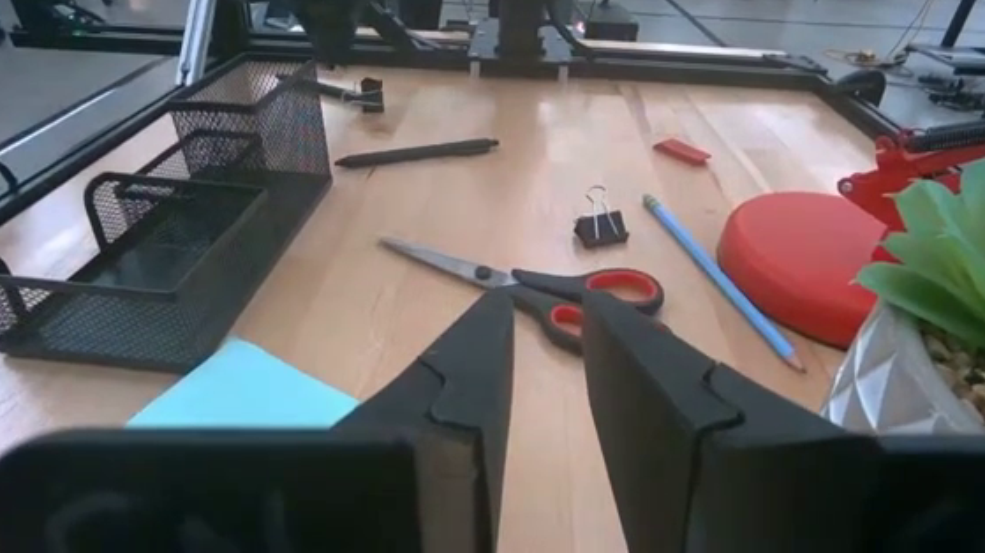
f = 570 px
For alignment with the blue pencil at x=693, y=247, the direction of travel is right.
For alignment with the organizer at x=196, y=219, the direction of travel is left.
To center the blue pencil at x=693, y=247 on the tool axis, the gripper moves 122 millimeters right and 87 millimeters down.
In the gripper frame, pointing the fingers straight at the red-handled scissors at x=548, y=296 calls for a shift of 20 millimeters right and 93 millimeters down.
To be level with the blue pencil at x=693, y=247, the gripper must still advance 256 millimeters.
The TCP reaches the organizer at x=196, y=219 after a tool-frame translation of 193 millimeters left, 57 millimeters down and 228 millimeters forward.
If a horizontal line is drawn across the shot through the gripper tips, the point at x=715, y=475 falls below it.
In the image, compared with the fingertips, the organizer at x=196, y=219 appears higher.
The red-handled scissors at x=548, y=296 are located 218 millimeters from the end effector's fingertips.
